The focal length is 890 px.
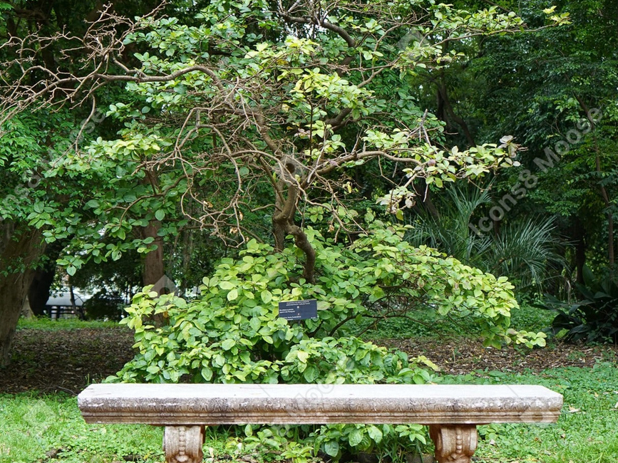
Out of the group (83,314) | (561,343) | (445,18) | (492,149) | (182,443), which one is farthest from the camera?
(83,314)

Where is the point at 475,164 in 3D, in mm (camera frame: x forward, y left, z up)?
(5296, -988, 400)

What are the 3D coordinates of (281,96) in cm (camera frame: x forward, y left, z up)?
(591, 19, 90)

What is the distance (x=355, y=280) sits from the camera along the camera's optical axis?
5837 mm

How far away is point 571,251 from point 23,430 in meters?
15.2

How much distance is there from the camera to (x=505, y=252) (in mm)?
15178

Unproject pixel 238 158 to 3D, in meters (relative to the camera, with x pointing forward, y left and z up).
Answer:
(6.08, 0.49, 0.50)

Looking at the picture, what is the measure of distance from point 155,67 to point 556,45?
7.73 meters

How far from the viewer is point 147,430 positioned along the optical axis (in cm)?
606

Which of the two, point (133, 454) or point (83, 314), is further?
point (83, 314)

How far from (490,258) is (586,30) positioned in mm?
4154

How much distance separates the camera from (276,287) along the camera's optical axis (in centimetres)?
582

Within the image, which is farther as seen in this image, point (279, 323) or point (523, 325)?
point (523, 325)

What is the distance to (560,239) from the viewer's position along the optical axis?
19.3 m

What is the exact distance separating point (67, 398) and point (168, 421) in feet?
15.0

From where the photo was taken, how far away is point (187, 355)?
5.44 m

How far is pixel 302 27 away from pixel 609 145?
9.11 meters

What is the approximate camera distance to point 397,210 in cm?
464

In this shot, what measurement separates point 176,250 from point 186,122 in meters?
8.94

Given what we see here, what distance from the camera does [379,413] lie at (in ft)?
14.5

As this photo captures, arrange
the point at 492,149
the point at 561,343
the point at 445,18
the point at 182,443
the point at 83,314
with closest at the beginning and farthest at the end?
the point at 182,443, the point at 492,149, the point at 445,18, the point at 561,343, the point at 83,314

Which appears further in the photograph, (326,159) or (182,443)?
(326,159)

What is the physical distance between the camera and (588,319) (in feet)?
37.9
